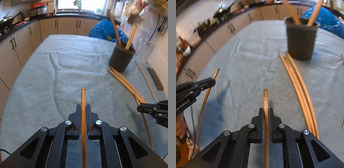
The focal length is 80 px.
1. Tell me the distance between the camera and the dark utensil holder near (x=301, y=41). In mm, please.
It's 140 millimeters away.
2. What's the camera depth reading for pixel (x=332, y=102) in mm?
Its depth is about 115 millimeters.
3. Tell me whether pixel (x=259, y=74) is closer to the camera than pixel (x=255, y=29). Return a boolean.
True
